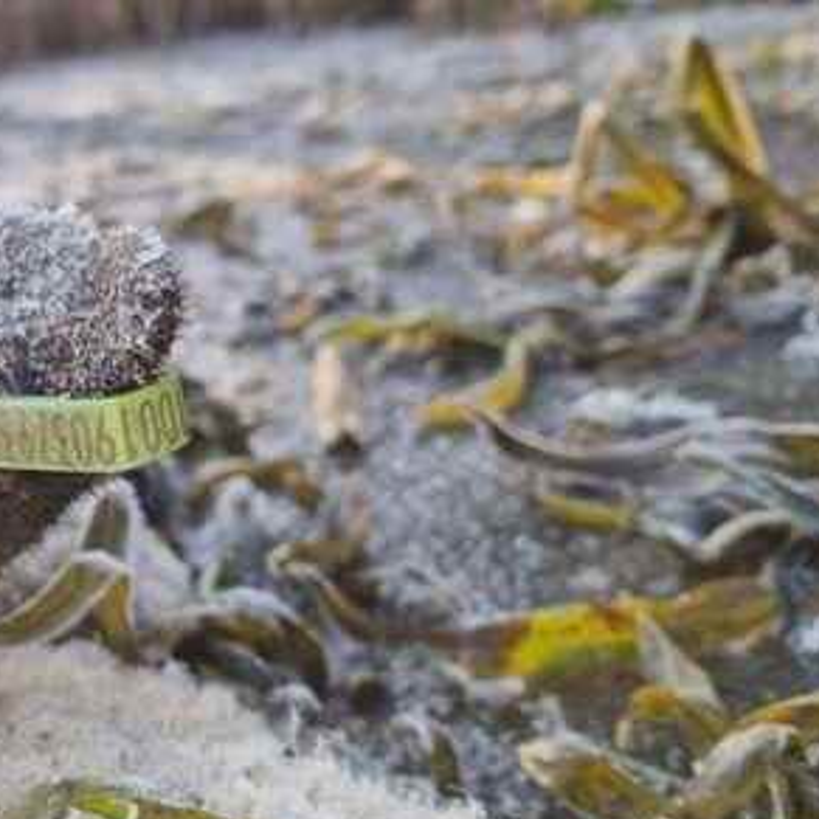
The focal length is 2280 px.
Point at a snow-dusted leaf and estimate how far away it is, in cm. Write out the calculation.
Position in the image: (595, 781)
Endpoints: (519, 747), (659, 811)
Size in pixels = sqrt((659 - 519)^2 + (811 - 747)^2) = 154 px
True size: about 2.1 cm
Depth = focal length * true size / size in pixels = 2280 * 2.1 / 154 = 31.1 cm
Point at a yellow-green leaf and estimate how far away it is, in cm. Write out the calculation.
Position in the image: (614, 631)
Endpoints: (462, 659), (775, 603)
Size in pixels = sqrt((775 - 462)^2 + (659 - 603)^2) = 318 px
True size: about 4.8 cm
Depth = focal length * true size / size in pixels = 2280 * 4.8 / 318 = 34.4 cm
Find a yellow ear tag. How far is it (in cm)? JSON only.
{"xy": [54, 432], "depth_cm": 28.4}
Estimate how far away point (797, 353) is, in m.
0.431
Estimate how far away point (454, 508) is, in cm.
40.4
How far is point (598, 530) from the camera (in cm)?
38.7
